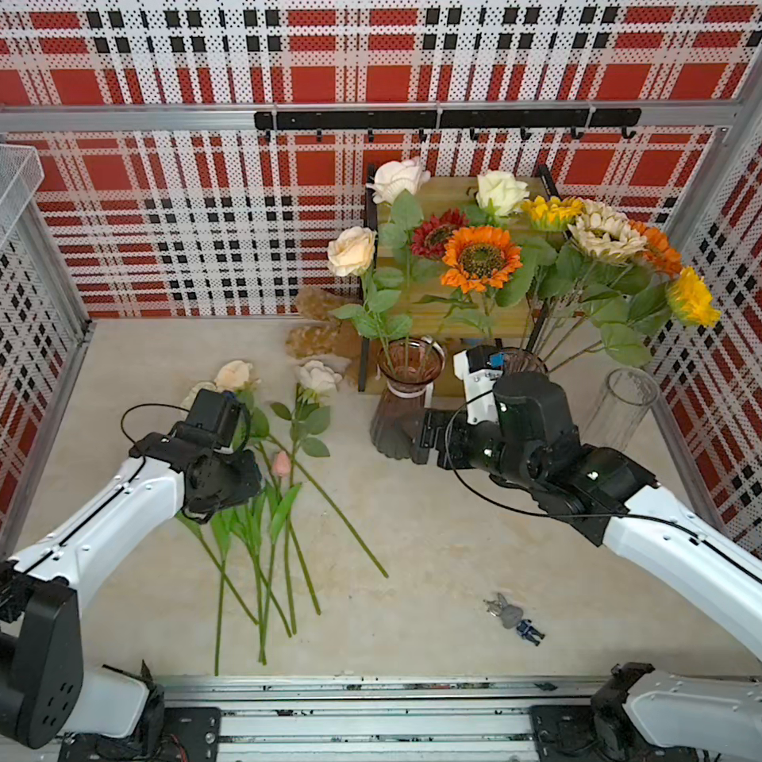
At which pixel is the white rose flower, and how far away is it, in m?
(501, 193), 0.801 m
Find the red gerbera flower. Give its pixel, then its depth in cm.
(429, 235), 79.0 cm
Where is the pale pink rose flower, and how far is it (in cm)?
(399, 182), 79.6 cm
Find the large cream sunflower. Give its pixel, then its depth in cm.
(602, 228), 75.6 cm
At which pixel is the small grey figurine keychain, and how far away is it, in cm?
(510, 615), 83.5 cm
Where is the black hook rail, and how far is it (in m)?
(306, 120), 0.902 m
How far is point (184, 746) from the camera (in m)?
0.741
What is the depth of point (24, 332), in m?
1.086
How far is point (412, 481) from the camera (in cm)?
100.8
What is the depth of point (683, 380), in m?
1.107
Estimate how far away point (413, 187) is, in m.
0.804
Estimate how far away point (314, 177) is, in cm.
103.6
